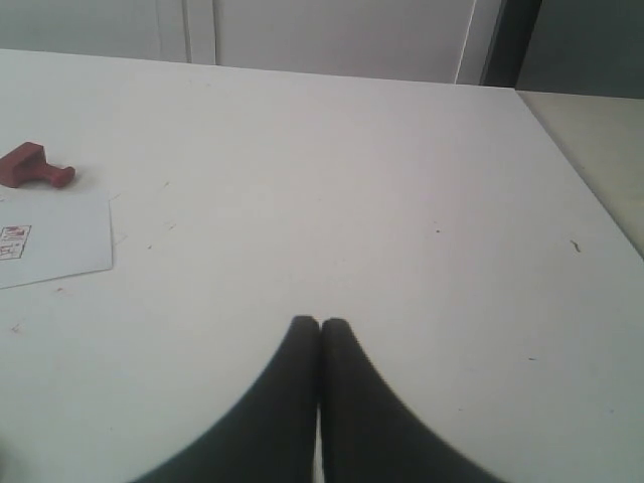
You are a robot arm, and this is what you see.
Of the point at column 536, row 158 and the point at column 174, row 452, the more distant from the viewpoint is the point at column 536, row 158.
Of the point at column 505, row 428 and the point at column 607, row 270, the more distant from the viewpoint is the point at column 607, row 270.
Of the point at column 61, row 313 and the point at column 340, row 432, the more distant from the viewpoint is the point at column 61, row 313.
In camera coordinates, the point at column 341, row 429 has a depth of 7.1 centimeters.
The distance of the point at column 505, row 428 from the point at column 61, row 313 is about 28.7 centimeters.
